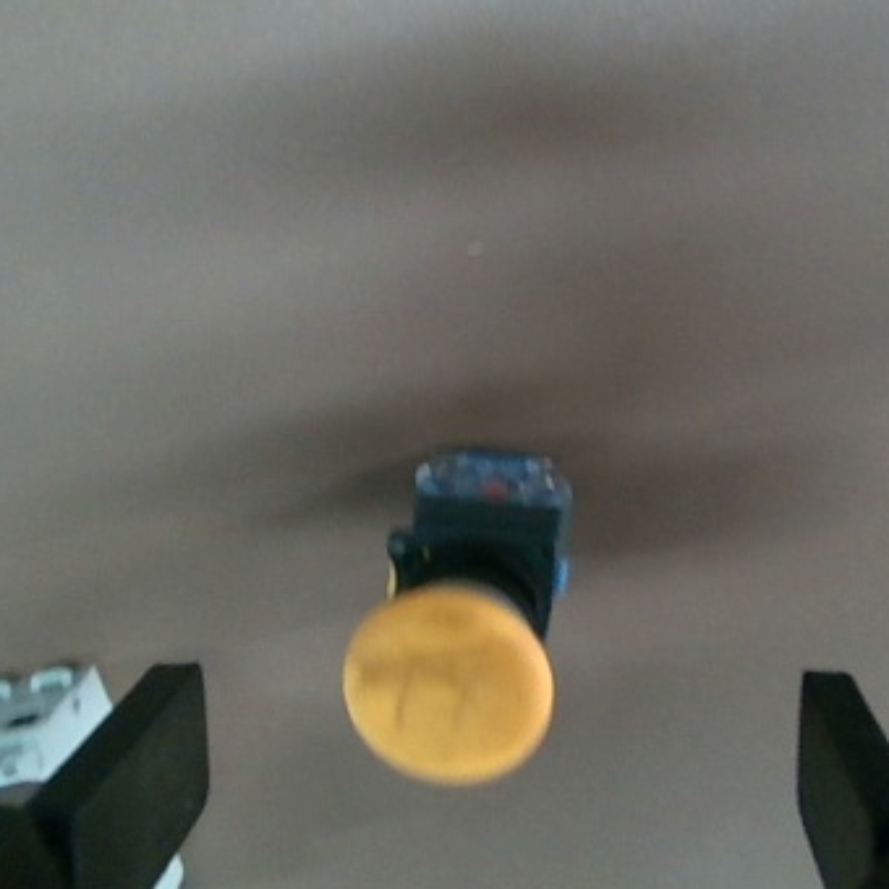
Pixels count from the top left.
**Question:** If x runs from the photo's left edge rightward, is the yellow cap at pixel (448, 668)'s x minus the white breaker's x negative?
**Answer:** no

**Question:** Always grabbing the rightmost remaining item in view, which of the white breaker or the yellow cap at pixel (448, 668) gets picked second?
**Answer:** the white breaker

